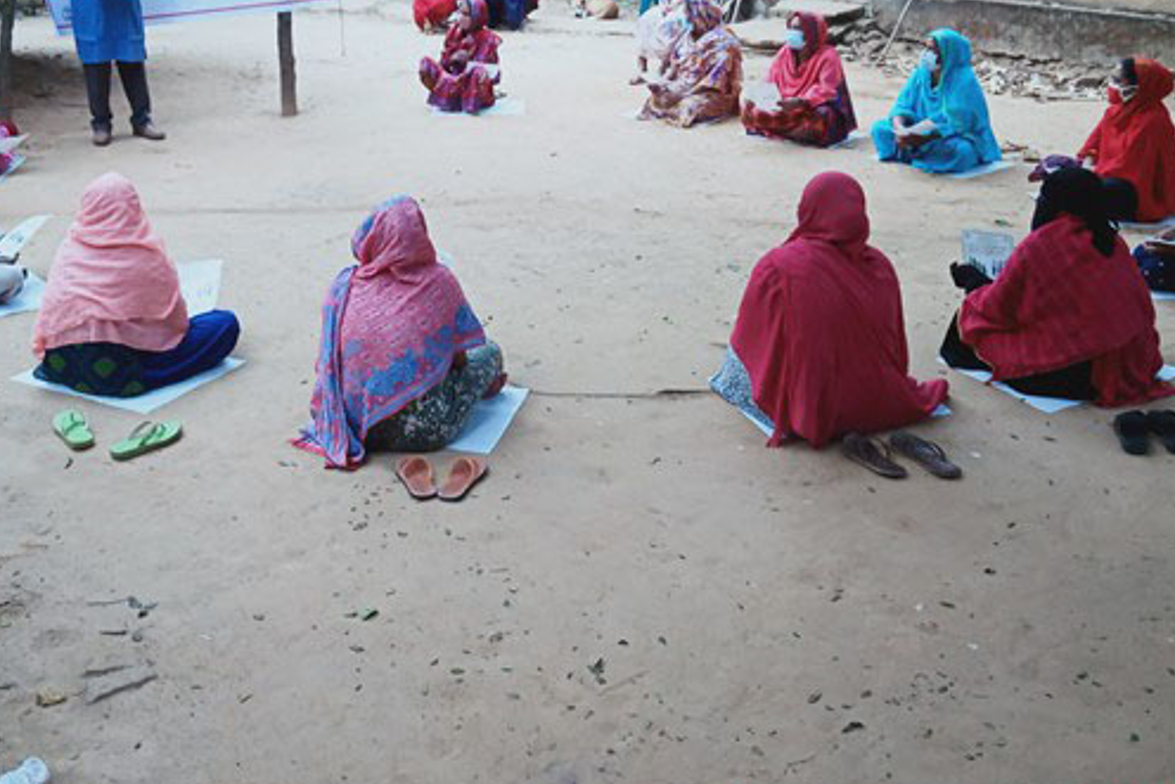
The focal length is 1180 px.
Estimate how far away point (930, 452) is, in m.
3.92
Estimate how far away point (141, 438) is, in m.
4.15
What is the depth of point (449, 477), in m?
3.84
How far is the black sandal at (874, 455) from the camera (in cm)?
393.4
